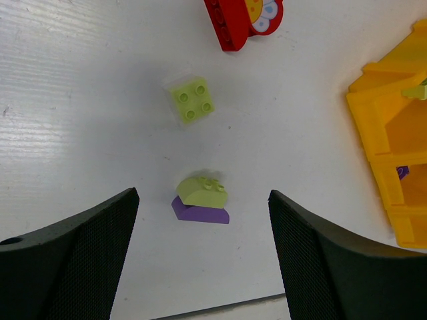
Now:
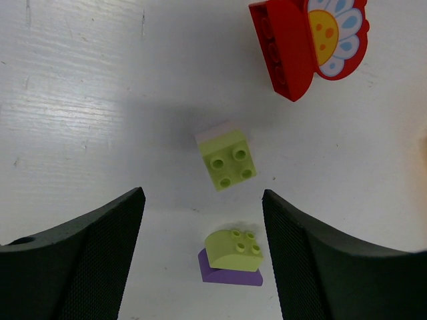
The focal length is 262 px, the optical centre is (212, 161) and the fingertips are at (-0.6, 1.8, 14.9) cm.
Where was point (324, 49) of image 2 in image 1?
[254, 11]
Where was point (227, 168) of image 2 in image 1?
[191, 101]
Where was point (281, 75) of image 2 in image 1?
[225, 33]
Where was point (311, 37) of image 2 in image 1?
[243, 1]
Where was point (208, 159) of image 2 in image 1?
[175, 93]
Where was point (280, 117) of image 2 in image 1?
[227, 71]
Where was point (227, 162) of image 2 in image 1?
[191, 96]
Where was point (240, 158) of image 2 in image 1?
[201, 93]
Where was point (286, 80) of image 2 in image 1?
[229, 33]
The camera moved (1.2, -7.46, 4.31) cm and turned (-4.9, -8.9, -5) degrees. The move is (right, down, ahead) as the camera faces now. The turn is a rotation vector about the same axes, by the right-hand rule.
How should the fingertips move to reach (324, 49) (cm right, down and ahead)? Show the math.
Same point in image 1: (254, 11)
Lens distortion: small
With the camera's turn undone = (254, 11) rotated by (4.9, 8.9, 5) degrees = (316, -21)
Shift in y = -21 - 49 = -70 px
Pixels from centre = -21 - 161 = -182 px
Depth = (focal length · move down - pixels from centre · move ahead) / shift = (262 · (-7.46) - (-182) · 4.31) / (-70) = (-1954.52 - (-784.42)) / (-70) = -1170.1 / (-70) = 16.7 cm
Right of the camera = (x - centre x) · depth / focal length = (324 - 212) · 16.7 / 262 = 7.1 cm
Down from the camera = (y - centre y) · depth / focal length = (49 - 161) · 16.7 / 262 = -7.1 cm
Offset = (right, down, depth) - fingertips = (7.1, -7.1, 16.7) - (-0.6, 1.8, 14.9) = (7.7, -8.9, 1.8) cm
Would closing now pinch that exact spot? no
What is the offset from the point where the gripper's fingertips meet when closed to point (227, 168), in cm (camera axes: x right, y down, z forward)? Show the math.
Same point in image 1: (191, 101)
Lens distortion: small
With the camera's turn undone = (191, 101) rotated by (4.9, 8.9, 5) degrees = (238, 77)
Shift in y = 77 - 168 = -91 px
Pixels from centre = 77 - 161 = -84 px
Depth = (focal length · move down - pixels from centre · move ahead) / shift = (262 · (-7.46) - (-84) · 4.31) / (-91) = (-1954.52 - (-362.04)) / (-91) = -1592.48 / (-91) = 17.5 cm
Right of the camera = (x - centre x) · depth / focal length = (227 - 212) · 17.5 / 262 = 1.0 cm
Down from the camera = (y - centre y) · depth / focal length = (168 - 161) · 17.5 / 262 = 0.5 cm
Offset = (right, down, depth) - fingertips = (1.0, 0.5, 17.5) - (-0.6, 1.8, 14.9) = (1.6, -1.3, 2.6) cm
Would closing now pinch that exact spot? no
